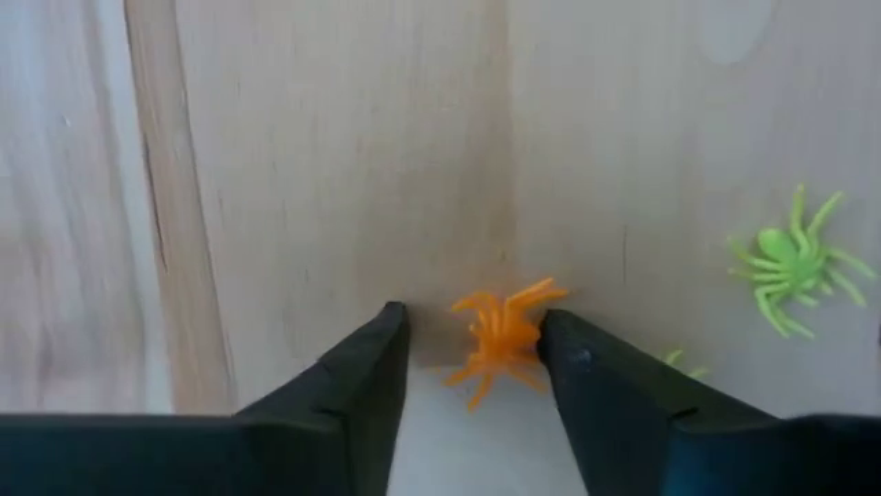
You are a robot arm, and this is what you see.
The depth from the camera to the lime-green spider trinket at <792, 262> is 98 mm.
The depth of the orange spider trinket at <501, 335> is 103 mm.
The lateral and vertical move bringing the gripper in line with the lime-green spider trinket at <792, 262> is 68 mm to the right and 20 mm up.
